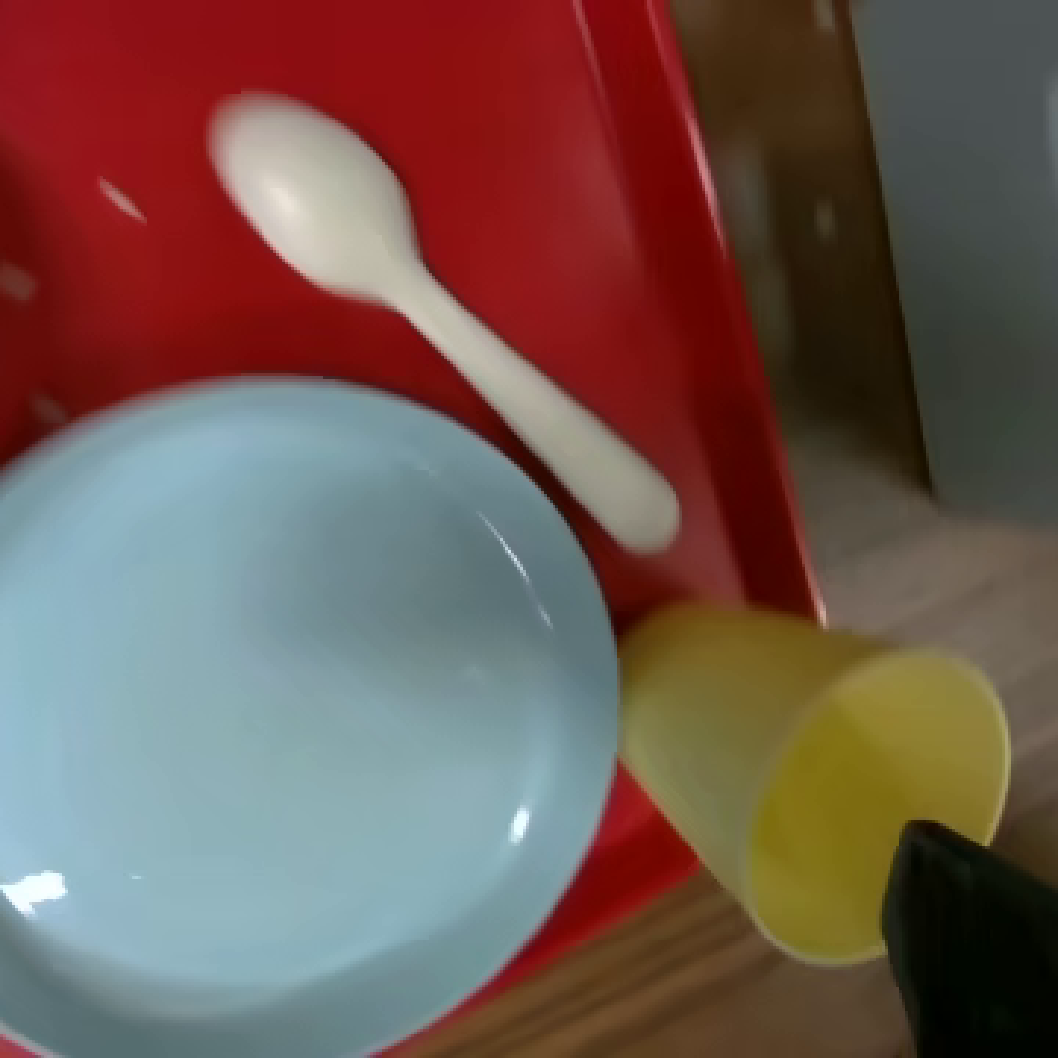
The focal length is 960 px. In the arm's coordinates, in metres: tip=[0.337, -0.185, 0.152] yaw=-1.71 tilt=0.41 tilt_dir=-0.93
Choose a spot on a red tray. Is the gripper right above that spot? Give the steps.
Red tray: pixel (1, 107)
Spot straight below the gripper: (247, 566)
Offset right in the picture ≈ -0.050 m
Offset up in the picture ≈ 0.104 m
Picture right, in the arm's axes = (cos(yaw), sin(yaw)) = (cos(-1.71), sin(-1.71)) = (-0.139, -0.990)
Picture up, in the arm's axes = (-sin(yaw), cos(yaw)) = (0.990, -0.139)
Move = offset right × picture right + offset up × picture up = -0.050 × (-0.139, -0.990) + 0.104 × (0.990, -0.139) = (0.110, 0.035) m
Target = tip + move = (0.337, -0.185) + (0.110, 0.035) = (0.447, -0.150) m
Distance to move = √(0.110² + 0.035²) = 0.115 m
Lined up (within 0.02 m)? 0.115 ≥ 0.02, so no
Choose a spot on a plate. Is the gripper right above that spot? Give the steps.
Plate: pixel (242, 709)
Spot straight below the gripper: (247, 566)
Offset right in the picture ≈ -0.002 m
Offset up in the picture ≈ -0.038 m
Picture right, in the arm's axes = (cos(yaw), sin(yaw)) = (cos(-1.71), sin(-1.71)) = (-0.139, -0.990)
Picture up, in the arm's axes = (-sin(yaw), cos(yaw)) = (0.990, -0.139)
Move = offset right × picture right + offset up × picture up = -0.002 × (-0.139, -0.990) + (-0.038) × (0.990, -0.139) = (-0.037, 0.007) m
Target = tip + move = (0.337, -0.185) + (-0.037, 0.007) = (0.300, -0.178) m
Distance to move = √((-0.037)² + 0.007²) = 0.038 m
Lined up (within 0.02 m)? 0.038 ≥ 0.02, so no
